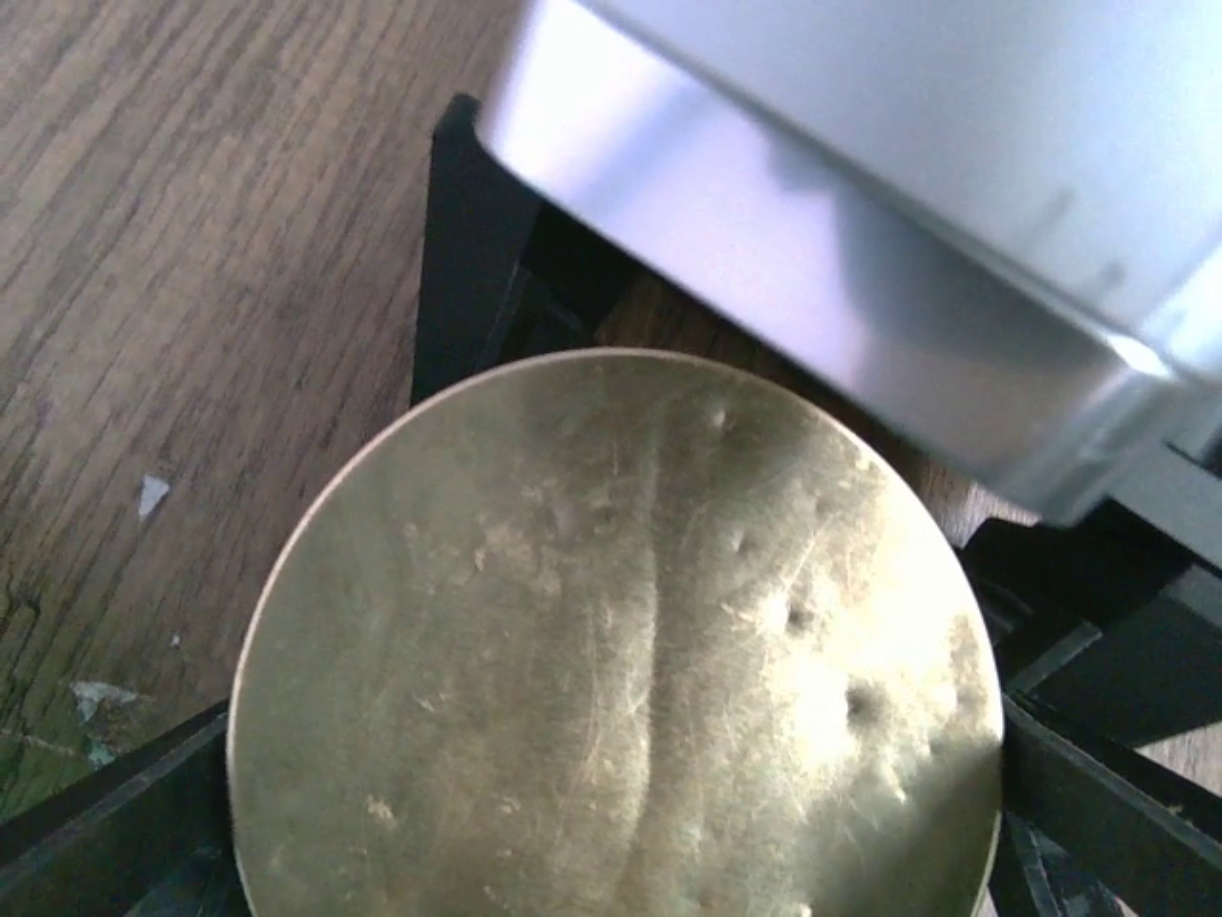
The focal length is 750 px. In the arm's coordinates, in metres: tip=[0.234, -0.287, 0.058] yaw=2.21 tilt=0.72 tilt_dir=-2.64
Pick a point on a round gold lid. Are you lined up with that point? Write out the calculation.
Round gold lid: at (617, 640)
Going straight down, the gripper lands at: (623, 737)
Error right in the image ≈ -0.002 m
Error up in the image ≈ 0.012 m
Image right, in the arm's axes = (cos(yaw), sin(yaw)) = (cos(2.21), sin(2.21)) = (-0.597, 0.803)
Image up, in the arm's axes = (-sin(yaw), cos(yaw)) = (-0.803, -0.597)
Move = error right × image right + error up × image up = -0.002 × (-0.597, 0.803) + 0.012 × (-0.803, -0.597) = (-0.008, -0.009) m
New position = tip + move = (0.234, -0.287) + (-0.008, -0.009) = (0.226, -0.296) m
Length of the move = √((-0.008)² + (-0.009)²) = 0.012 m
Lined up (within 0.02 m)? 0.012 < 0.02, so yes
